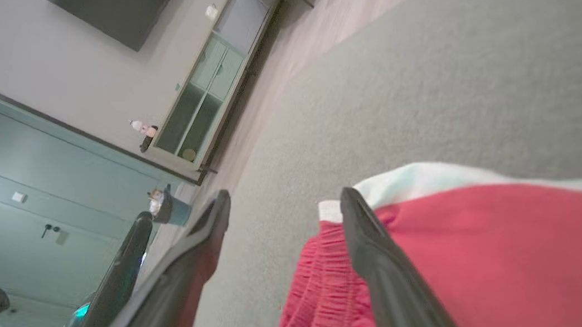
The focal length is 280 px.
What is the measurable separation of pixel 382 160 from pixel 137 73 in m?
2.407

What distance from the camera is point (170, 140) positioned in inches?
82.06

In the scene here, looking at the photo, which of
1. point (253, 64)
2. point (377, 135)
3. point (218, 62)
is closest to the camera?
point (377, 135)

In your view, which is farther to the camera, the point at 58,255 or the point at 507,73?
the point at 58,255

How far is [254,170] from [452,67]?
0.304 meters

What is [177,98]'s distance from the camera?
2.076 m

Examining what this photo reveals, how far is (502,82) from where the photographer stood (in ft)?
0.491

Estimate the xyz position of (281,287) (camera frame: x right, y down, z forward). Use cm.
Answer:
(-0.8, 10.8, 23.5)

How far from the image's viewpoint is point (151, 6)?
2128mm

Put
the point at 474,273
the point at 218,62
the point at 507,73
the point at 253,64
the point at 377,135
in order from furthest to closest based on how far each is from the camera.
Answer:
the point at 253,64 → the point at 218,62 → the point at 377,135 → the point at 507,73 → the point at 474,273

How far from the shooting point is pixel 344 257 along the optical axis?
137mm

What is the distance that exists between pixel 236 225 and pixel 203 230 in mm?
319

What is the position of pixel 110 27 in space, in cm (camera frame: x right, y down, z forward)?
(-132.5, -100.6, 198.2)

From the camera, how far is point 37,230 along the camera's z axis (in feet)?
7.536

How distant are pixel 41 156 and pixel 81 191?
0.421 metres

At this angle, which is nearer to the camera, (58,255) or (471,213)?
(471,213)

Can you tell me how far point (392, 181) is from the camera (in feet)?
0.428

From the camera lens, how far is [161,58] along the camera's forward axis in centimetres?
221.0

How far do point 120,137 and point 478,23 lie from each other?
2.369 metres

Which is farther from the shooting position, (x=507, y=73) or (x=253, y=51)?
(x=253, y=51)

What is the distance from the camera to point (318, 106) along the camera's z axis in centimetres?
33.3

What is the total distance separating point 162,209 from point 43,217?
1.271 metres

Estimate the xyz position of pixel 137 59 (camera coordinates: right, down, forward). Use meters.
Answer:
(-1.197, -0.812, 2.127)
